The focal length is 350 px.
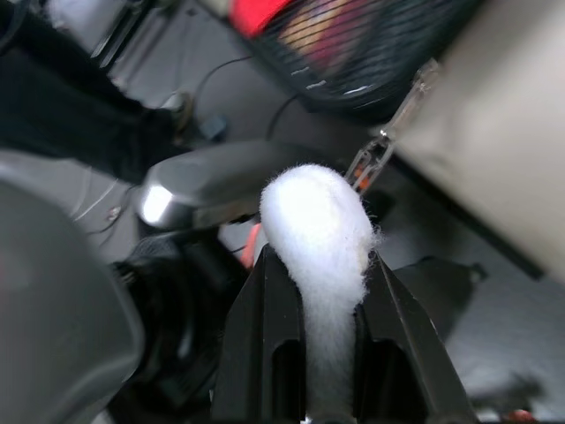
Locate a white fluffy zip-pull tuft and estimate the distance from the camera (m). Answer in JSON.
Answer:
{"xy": [316, 222], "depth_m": 0.071}

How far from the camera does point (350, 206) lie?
76 mm

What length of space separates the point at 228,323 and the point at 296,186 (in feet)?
0.106

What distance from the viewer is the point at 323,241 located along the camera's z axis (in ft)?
0.228

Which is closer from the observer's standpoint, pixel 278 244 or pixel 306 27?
pixel 278 244

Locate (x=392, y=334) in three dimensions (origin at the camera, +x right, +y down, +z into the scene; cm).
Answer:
(2.0, 2.2, 6.1)

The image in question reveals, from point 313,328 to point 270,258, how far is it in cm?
1.7

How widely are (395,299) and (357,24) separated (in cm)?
14.1

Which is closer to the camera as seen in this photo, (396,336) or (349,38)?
(396,336)

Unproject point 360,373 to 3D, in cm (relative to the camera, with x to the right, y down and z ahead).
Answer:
(1.6, 3.0, 6.5)

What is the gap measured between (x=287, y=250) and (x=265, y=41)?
0.516 ft

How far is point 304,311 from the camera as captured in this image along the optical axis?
6.7 cm

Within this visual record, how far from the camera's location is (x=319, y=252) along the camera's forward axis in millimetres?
69

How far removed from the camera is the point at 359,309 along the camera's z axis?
6.6cm

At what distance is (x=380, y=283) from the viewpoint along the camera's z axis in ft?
0.231

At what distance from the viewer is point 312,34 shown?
17.6cm

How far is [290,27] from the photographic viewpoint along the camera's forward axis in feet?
0.602
